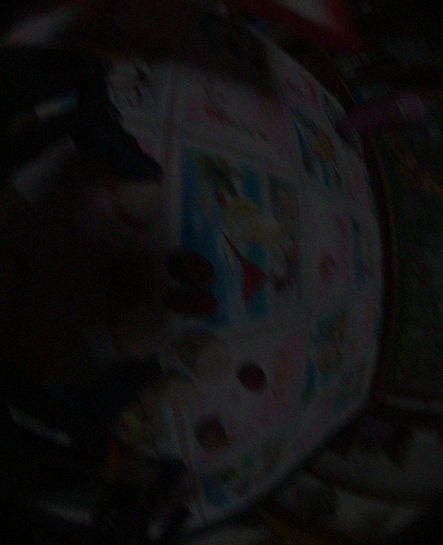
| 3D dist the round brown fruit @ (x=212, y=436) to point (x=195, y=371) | 7.1 centimetres. |
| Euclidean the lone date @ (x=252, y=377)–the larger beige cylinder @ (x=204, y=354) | 6.2 centimetres. |
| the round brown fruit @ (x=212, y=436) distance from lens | 11.6 centimetres. |
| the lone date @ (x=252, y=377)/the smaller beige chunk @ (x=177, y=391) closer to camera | The smaller beige chunk. |
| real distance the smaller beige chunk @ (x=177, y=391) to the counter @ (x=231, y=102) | 22.3 centimetres. |
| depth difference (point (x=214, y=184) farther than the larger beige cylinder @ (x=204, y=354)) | 3.2 centimetres. |
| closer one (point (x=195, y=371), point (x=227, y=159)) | Point (x=195, y=371). |
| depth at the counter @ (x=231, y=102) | 14.2 centimetres. |
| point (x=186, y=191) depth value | 12.0 centimetres. |
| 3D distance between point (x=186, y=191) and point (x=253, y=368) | 13.0 centimetres. |
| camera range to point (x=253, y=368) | 14.0 centimetres. |
